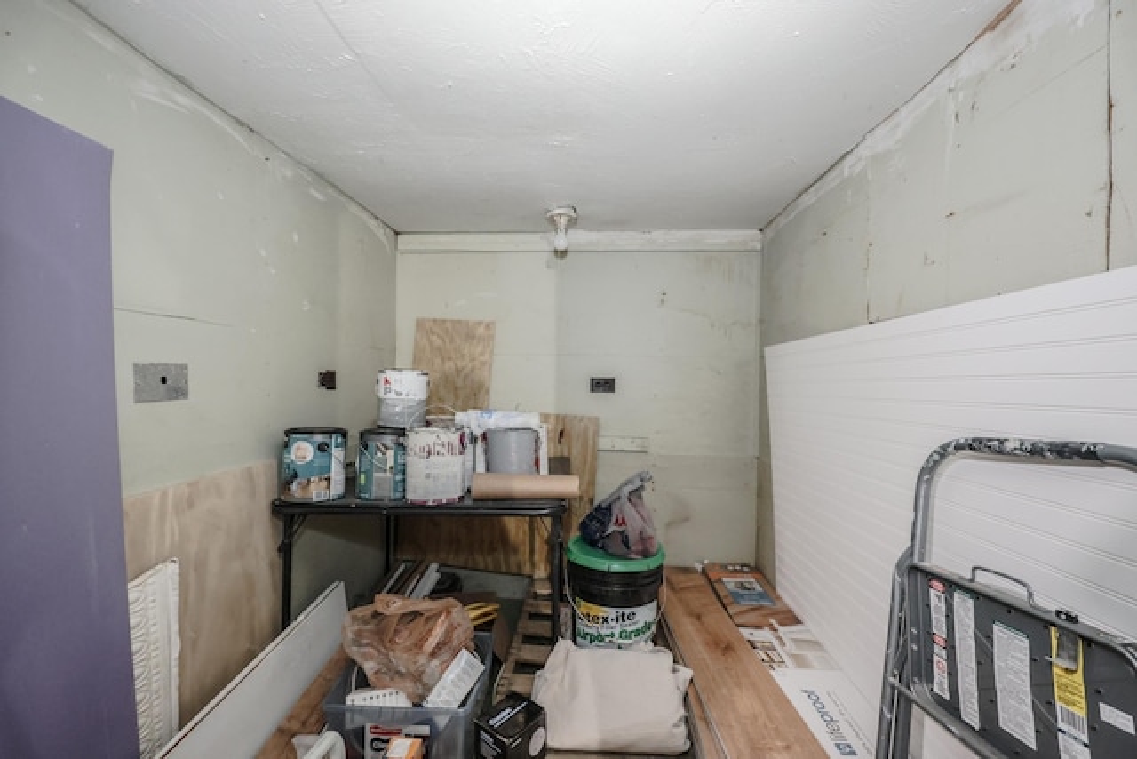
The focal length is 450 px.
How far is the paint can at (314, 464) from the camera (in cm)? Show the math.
Endpoints: (313, 426), (313, 501)
True size ~ 26.7 cm
Apparent size = 501 - 426 = 75 px
Distance from the camera = focal length * true size / apparent size = 450 * 26.7 / 75 = 160.2 cm
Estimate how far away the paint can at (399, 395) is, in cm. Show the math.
Endpoints: (402, 368), (402, 428)
True size ~ 24.6 cm
Apparent size = 428 - 368 = 60 px
Distance from the camera = focal length * true size / apparent size = 450 * 24.6 / 60 = 184.5 cm
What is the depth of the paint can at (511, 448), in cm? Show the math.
Endpoints: (484, 451), (537, 451)
True size ~ 22.3 cm
Apparent size = 537 - 484 = 53 px
Distance from the camera = focal length * true size / apparent size = 450 * 22.3 / 53 = 189.3 cm
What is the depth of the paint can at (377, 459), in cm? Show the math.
Endpoints: (381, 426), (380, 501)
True size ~ 27.1 cm
Apparent size = sqrt((381 - 380)**2 + (501 - 426)**2) = 75 px
Distance from the camera = focal length * true size / apparent size = 450 * 27.1 / 75 = 162.6 cm
